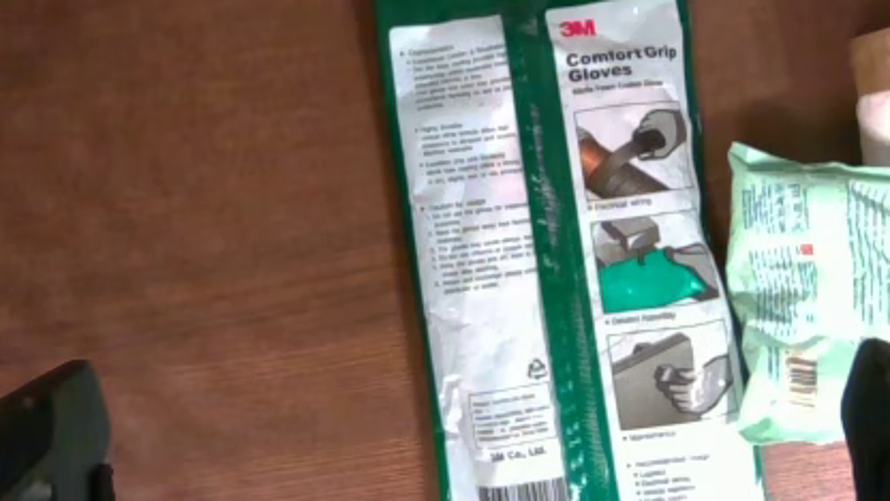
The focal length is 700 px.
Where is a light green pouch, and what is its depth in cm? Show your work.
Position in the image: (831, 217)
Opposite edges: (825, 441), (831, 163)
Apparent size = √((831 − 825)² + (441 − 163)²) = 278 px
Physical size ≈ 11.3 cm
Distance from the camera = focal length × physical size / apparent size = 700 × 11.3 / 278 = 28.5 cm
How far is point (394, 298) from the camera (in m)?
0.30
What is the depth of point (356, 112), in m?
0.31
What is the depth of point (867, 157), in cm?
29.3
